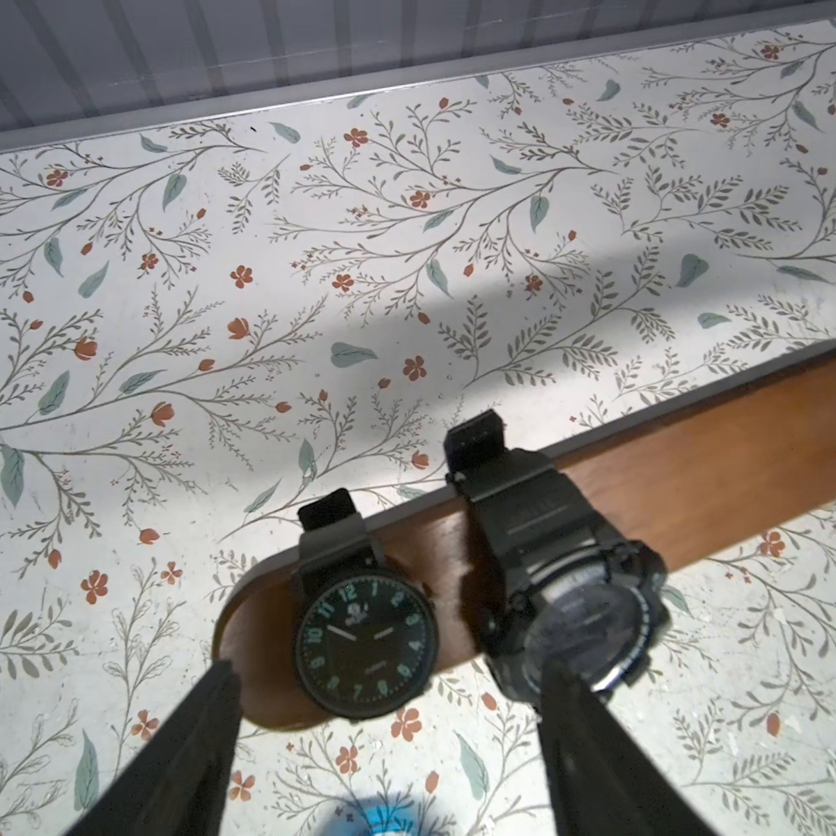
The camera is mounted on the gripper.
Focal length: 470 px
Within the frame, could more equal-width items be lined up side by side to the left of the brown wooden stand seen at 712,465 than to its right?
yes

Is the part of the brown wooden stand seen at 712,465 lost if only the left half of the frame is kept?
yes

